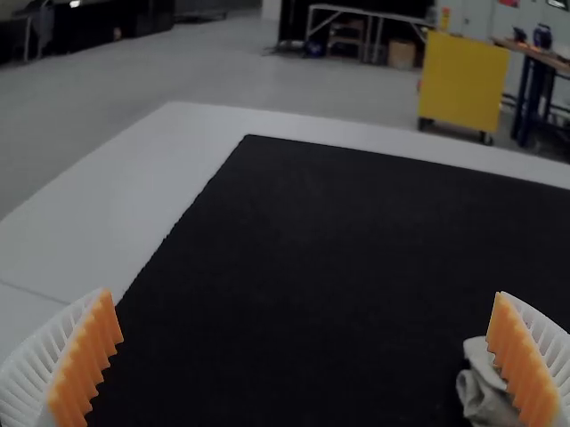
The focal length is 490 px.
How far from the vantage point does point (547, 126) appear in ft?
13.275

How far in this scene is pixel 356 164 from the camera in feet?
2.648

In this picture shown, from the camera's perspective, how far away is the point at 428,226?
2.081ft

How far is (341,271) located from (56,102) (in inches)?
165.34

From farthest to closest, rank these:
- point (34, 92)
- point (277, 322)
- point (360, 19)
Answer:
1. point (360, 19)
2. point (34, 92)
3. point (277, 322)

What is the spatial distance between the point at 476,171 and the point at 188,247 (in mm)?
573

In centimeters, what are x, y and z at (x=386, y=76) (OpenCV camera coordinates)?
(101.5, -185.4, 596.4)

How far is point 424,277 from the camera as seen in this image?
0.520 meters

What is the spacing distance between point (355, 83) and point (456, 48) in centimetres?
207.2

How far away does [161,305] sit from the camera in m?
0.429

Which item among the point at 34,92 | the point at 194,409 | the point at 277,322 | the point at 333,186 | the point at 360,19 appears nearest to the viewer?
the point at 194,409

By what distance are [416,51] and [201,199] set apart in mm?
6972

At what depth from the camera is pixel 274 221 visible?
600 mm

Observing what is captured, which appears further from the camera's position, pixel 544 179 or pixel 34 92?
pixel 34 92

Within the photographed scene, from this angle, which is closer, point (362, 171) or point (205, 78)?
point (362, 171)

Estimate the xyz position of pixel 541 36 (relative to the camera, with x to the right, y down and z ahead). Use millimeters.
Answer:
(2464, -1950, 4243)

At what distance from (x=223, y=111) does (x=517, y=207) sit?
65.3cm

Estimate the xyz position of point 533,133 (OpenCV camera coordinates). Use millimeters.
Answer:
(2266, -890, 4388)

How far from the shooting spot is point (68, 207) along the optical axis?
58.5 centimetres

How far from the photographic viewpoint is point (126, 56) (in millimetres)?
5889

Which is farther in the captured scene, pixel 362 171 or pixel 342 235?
pixel 362 171

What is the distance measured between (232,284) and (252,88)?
4354 millimetres

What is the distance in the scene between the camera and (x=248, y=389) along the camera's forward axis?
1.156 feet
